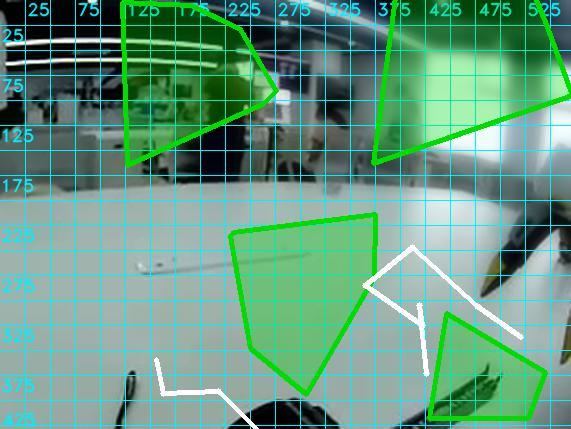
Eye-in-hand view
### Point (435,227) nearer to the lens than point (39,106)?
yep

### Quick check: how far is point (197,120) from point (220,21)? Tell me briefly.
Around 3.86 m.

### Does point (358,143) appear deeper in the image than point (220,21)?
nope

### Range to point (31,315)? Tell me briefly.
0.38 m.

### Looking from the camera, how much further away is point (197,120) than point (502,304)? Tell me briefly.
2.69 m farther.

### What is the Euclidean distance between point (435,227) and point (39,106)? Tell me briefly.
Somewhere around 5.93 m.

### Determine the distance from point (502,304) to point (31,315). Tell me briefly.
Just about 0.72 m.

